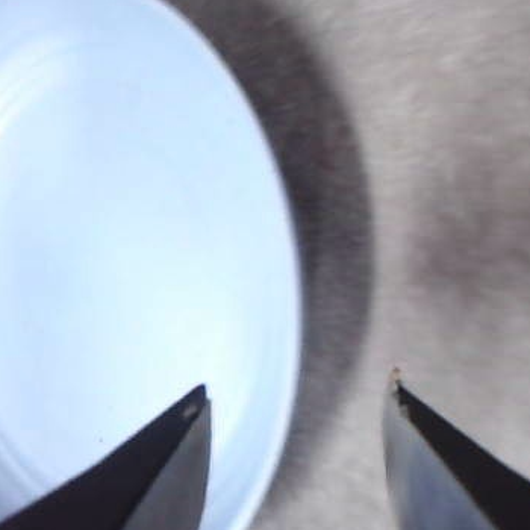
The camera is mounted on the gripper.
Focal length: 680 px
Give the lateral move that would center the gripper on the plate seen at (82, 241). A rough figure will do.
Left 8 cm.
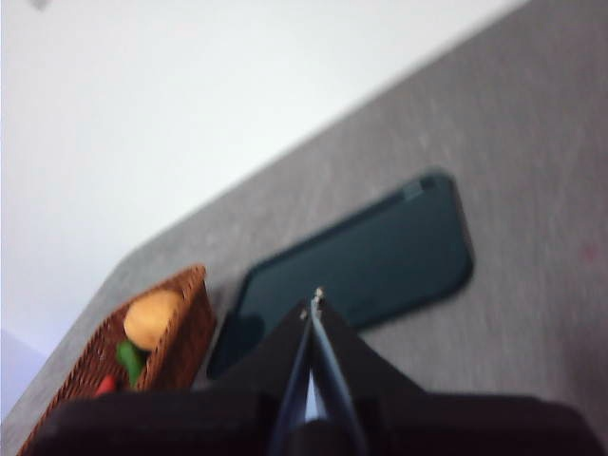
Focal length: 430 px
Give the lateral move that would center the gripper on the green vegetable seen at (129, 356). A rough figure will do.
Left 20 cm.
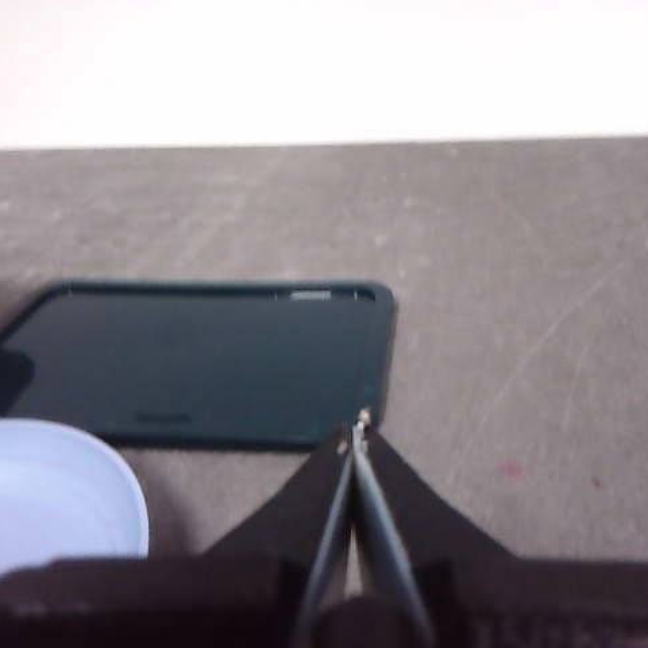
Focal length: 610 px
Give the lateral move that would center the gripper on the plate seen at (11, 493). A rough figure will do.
Left 17 cm.
